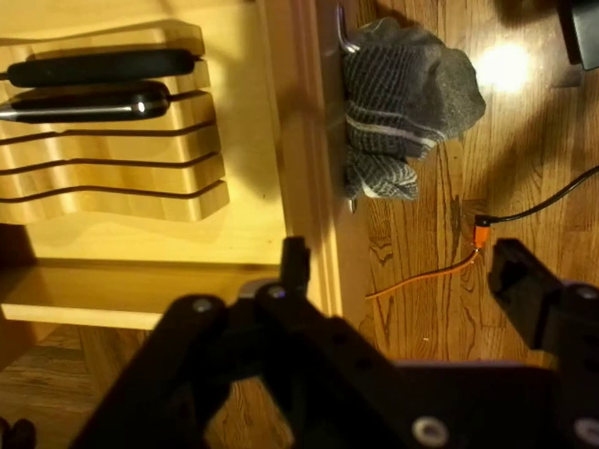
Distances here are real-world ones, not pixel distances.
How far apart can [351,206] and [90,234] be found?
266mm

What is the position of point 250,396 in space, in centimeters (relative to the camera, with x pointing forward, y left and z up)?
(165.9, 17.6, -62.1)

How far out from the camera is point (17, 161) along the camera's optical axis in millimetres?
370

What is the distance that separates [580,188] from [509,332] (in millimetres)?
415

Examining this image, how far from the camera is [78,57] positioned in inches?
12.35

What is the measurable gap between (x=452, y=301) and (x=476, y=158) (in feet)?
1.27

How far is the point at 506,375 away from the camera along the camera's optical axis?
9.2 cm

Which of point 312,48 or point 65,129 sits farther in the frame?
point 65,129

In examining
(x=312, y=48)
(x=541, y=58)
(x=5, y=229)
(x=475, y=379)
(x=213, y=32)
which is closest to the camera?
(x=475, y=379)

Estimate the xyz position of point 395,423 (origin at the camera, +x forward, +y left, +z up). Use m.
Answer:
(0.070, -0.015, -0.030)

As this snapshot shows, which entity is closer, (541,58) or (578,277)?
(541,58)

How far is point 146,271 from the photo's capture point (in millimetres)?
417

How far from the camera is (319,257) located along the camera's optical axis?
257 millimetres

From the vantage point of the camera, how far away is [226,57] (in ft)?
1.12

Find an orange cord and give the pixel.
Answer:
(427, 275)

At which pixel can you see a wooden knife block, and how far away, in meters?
(103,150), 0.363 meters

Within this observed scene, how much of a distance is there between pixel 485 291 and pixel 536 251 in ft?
0.53

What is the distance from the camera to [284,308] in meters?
0.12

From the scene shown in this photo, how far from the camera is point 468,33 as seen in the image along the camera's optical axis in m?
0.98
